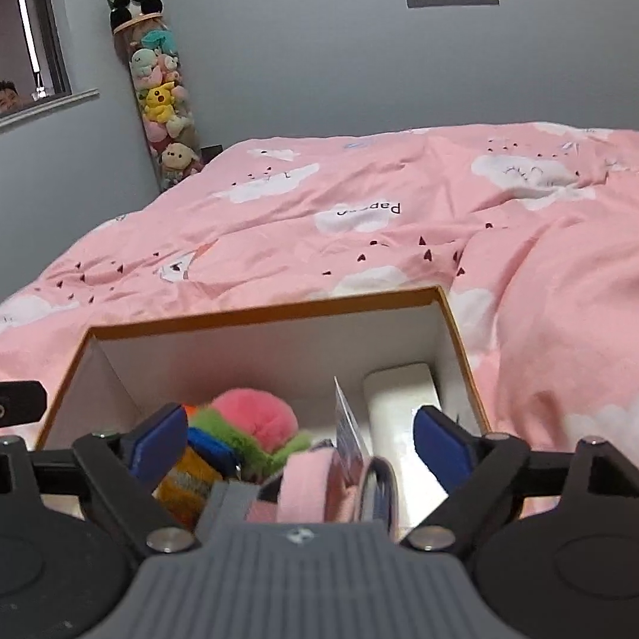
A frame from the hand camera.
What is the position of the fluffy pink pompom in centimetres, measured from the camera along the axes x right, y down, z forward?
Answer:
(-3.6, 8.2, 33.4)
